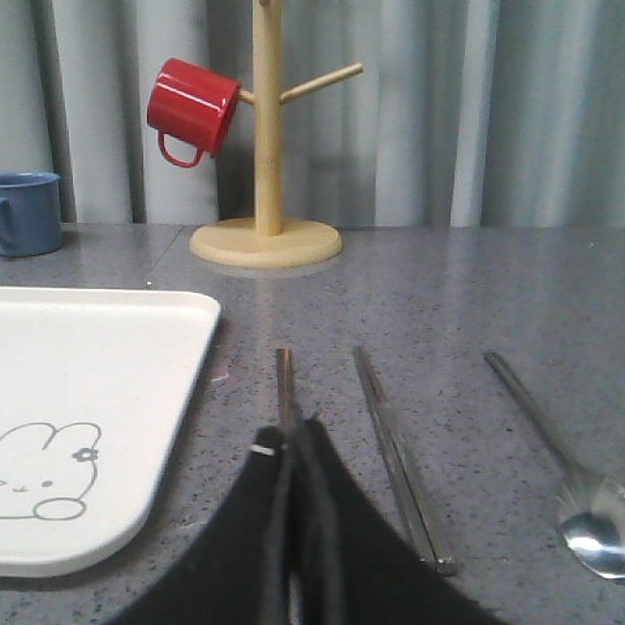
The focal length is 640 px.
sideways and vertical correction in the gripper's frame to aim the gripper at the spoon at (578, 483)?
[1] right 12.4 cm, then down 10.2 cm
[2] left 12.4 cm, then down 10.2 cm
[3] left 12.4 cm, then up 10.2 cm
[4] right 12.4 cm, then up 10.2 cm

1

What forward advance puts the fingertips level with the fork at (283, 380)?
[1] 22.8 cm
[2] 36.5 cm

1

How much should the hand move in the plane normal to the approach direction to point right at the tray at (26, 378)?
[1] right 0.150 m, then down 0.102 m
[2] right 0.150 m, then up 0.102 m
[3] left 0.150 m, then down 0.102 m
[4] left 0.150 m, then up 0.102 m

3

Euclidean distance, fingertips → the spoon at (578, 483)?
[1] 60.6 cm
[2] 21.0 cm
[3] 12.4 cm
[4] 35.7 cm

2

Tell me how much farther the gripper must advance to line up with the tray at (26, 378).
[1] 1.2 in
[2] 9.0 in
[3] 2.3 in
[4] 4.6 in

2

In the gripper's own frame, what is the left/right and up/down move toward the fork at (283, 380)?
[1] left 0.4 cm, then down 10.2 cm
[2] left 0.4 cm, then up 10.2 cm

1

